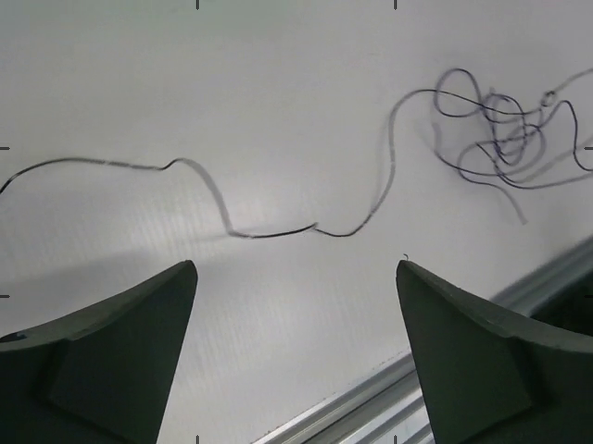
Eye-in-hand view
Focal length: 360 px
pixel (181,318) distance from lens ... 132 mm
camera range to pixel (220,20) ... 263 mm
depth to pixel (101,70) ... 223 mm
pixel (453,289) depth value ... 108 mm
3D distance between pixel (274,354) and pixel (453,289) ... 192 mm
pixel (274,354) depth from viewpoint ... 272 mm
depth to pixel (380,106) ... 334 mm
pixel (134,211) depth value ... 229 mm
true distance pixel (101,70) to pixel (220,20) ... 93 mm
